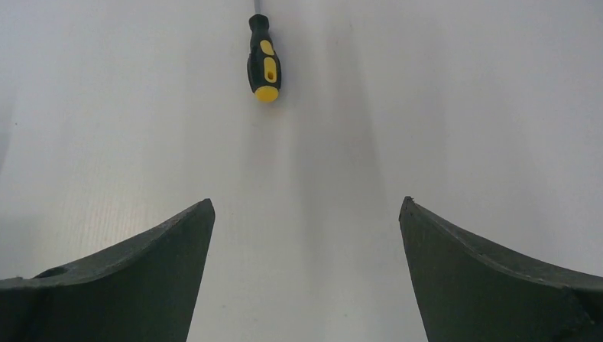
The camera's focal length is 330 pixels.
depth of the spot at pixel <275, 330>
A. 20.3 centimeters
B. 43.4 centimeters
A
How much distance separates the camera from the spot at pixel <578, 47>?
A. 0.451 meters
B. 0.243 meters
B
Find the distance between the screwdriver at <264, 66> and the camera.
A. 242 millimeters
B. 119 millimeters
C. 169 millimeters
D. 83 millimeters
A
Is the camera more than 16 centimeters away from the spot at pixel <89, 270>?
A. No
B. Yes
A
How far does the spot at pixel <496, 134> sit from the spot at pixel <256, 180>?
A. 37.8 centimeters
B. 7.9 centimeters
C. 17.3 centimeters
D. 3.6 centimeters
C
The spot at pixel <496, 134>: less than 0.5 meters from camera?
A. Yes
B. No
A
